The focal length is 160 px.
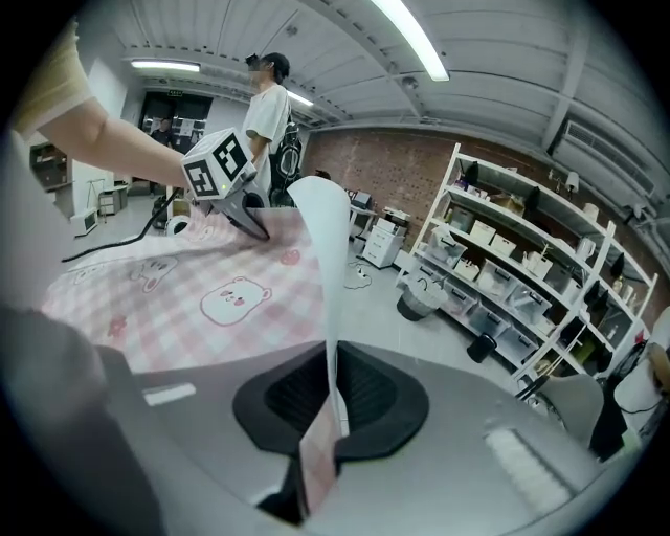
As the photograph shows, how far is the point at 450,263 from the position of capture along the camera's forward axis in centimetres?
155.8

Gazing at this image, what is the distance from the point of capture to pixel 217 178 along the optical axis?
147mm

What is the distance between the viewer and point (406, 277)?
205.7cm

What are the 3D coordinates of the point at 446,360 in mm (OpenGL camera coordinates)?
(1007, -891, -1150)

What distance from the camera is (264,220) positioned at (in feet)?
0.859

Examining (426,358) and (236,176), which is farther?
(426,358)

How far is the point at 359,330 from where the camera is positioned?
126.9 centimetres

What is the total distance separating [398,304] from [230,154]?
1.839m

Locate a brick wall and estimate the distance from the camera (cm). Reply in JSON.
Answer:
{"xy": [382, 169], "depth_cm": 276.7}

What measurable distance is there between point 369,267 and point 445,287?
1.159 m

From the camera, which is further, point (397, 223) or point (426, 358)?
point (397, 223)

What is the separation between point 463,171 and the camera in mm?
1670

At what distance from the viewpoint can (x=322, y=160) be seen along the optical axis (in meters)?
3.954

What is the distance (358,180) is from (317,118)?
2.575 meters

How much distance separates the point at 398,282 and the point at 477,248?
1.190 meters

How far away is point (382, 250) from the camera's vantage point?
2.378 m

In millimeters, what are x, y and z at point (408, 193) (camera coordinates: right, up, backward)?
(1247, 1243, -2479)

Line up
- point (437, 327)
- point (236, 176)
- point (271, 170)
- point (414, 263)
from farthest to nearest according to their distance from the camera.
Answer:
point (414, 263), point (437, 327), point (271, 170), point (236, 176)
